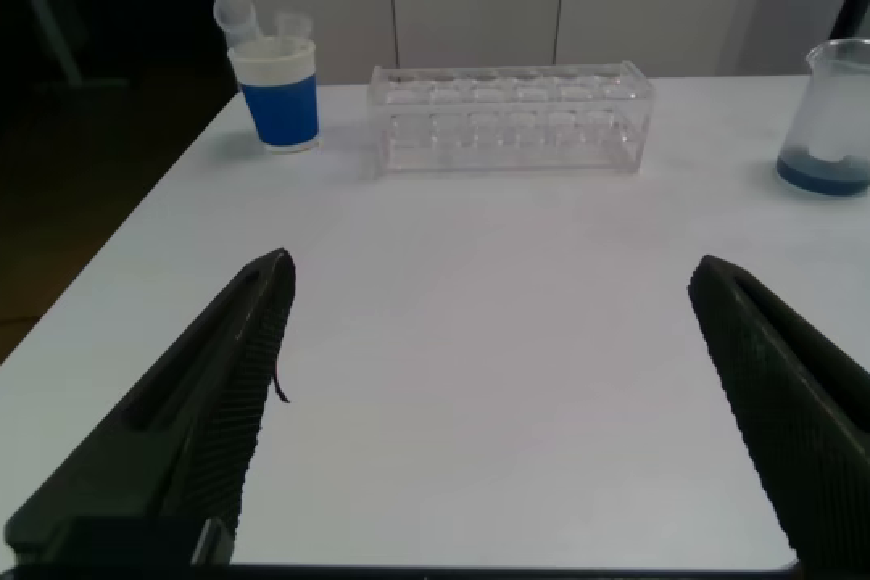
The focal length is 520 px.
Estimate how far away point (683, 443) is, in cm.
25.6
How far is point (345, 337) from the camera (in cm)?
31.6
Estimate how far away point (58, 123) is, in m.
2.56
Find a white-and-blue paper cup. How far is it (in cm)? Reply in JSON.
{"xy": [271, 62], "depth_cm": 45.1}
